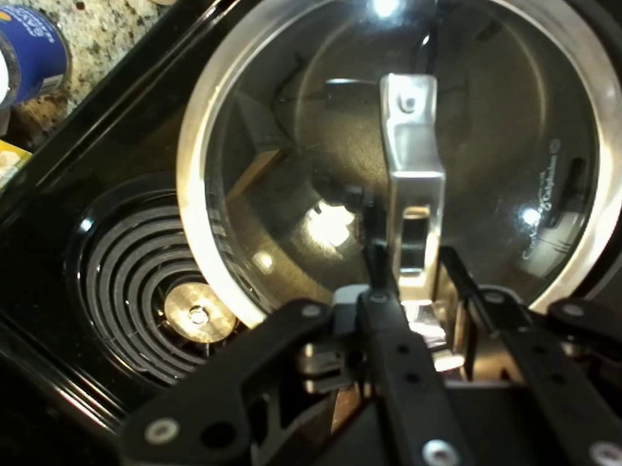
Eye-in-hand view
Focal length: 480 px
[request] What's the distance to the spot at [223, 318] from the camera position (cm)? No need to be exact.
[reply] 38 cm
[request] What's the distance to the spot at [418, 339] from the camera position (cm)? No need to be exact.
[reply] 10 cm
[request] What's the distance to the spot at [363, 337] from the camera position (cm)? No need to be exact.
[reply] 11 cm
